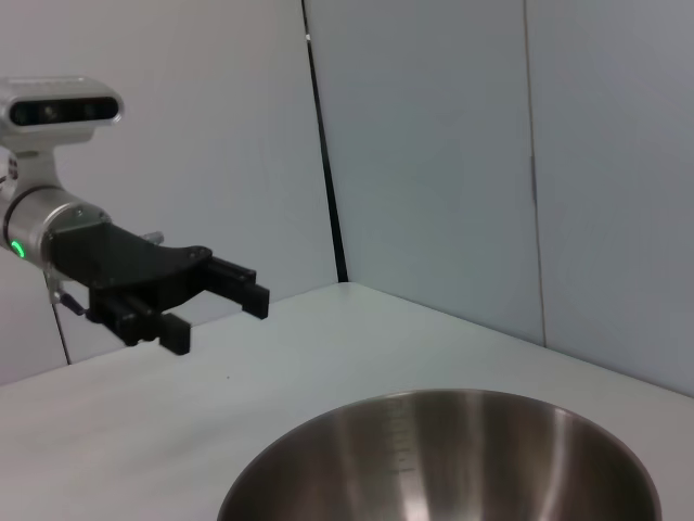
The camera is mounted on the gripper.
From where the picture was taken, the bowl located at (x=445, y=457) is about 43 cm away.
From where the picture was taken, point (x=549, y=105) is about 62 cm away.
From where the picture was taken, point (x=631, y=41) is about 53 cm away.
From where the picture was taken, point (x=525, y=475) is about 41 cm away.
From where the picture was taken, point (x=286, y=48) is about 93 cm away.
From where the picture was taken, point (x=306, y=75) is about 95 cm away.
